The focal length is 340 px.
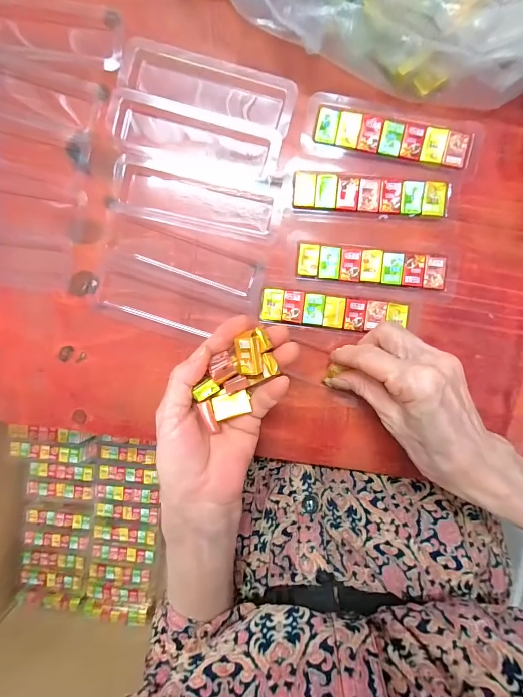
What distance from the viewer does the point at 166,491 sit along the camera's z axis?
21.7 centimetres

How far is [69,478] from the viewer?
0.663m

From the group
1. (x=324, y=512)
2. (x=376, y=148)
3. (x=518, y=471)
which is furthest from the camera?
(x=324, y=512)

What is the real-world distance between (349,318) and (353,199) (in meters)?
0.095

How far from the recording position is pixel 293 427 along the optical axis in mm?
295

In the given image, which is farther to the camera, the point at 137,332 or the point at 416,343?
the point at 137,332

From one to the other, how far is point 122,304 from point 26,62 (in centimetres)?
21.1

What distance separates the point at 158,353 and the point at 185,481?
118mm

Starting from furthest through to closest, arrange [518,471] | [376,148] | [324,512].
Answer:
[324,512] → [376,148] → [518,471]

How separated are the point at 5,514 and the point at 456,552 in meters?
0.726

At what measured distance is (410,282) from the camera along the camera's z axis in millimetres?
278

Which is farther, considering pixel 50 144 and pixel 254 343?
pixel 50 144

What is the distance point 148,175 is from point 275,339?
178mm

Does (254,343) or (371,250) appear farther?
(371,250)

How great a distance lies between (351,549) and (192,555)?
0.132 meters

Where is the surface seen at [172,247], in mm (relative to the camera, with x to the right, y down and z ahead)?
(-76, -86, 290)

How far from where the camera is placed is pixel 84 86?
27.8cm

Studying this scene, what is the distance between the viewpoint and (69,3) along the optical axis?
279 millimetres

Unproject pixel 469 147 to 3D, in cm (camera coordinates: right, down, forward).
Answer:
(16.3, -15.8, 26.9)

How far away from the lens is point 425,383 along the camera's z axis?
8.12 inches

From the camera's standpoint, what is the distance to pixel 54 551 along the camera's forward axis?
67.3 centimetres

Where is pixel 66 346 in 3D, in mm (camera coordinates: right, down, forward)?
(-170, -2, 299)

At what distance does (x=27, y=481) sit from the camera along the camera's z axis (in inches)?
26.08
